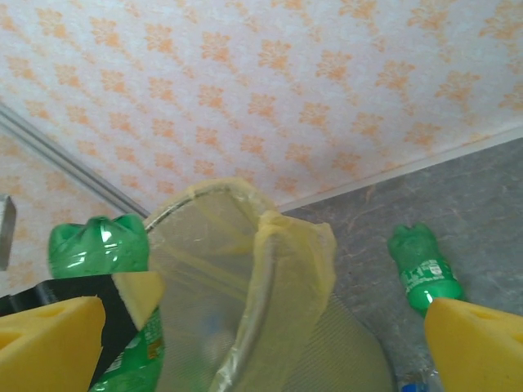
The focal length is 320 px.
What's the approach distance from the fingertips to the green plastic bottle at pixel <427, 278>?
Roughly 21.8 centimetres
Determine the left-right offset of the green plastic bottle at pixel <427, 278> from the fingertips.
Right by 18.8 centimetres
